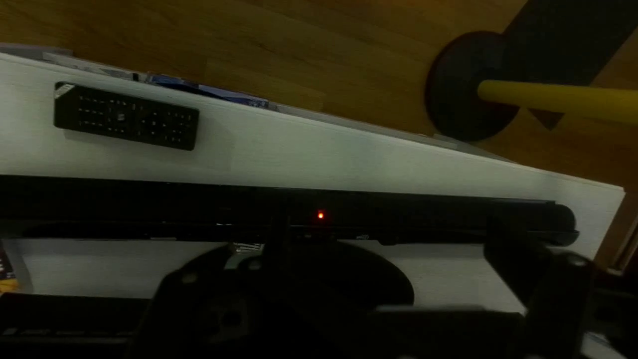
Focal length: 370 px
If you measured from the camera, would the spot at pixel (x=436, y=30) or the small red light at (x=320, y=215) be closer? The small red light at (x=320, y=215).
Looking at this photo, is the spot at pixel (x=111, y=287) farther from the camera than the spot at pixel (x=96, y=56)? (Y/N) N.
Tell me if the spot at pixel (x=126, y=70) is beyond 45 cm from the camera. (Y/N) Y.
